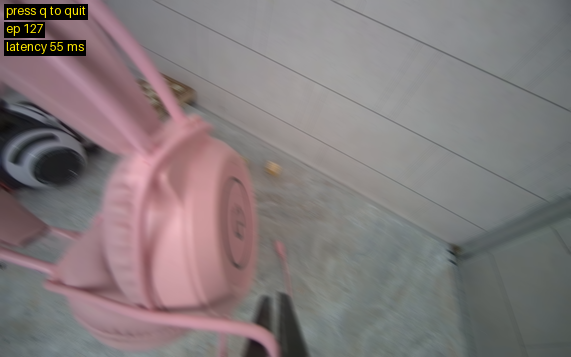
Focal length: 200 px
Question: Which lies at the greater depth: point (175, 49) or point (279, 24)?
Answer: point (175, 49)

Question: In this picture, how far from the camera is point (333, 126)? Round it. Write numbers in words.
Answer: fifty-two centimetres

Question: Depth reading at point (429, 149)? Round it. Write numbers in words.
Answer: forty-five centimetres

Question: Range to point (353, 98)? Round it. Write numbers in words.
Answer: forty-six centimetres

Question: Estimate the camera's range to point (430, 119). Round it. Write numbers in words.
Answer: forty-two centimetres

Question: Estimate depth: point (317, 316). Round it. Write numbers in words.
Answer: thirty-six centimetres

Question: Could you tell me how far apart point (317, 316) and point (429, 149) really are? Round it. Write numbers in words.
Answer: forty-two centimetres

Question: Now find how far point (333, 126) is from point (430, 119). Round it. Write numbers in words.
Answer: twenty centimetres

